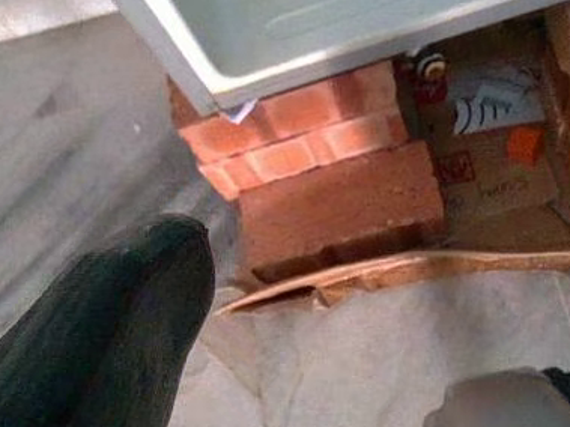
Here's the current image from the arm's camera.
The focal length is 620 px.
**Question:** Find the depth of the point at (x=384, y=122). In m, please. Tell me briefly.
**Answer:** 0.565m, roughly.

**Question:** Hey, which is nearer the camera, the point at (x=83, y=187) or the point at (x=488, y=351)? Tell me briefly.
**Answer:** the point at (x=488, y=351)

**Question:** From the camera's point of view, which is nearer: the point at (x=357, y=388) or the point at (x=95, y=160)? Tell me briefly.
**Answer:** the point at (x=357, y=388)

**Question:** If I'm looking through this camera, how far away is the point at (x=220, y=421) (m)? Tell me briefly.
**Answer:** Looks like 0.614m.

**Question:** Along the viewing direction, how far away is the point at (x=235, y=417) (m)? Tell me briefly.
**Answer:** Around 0.610m.

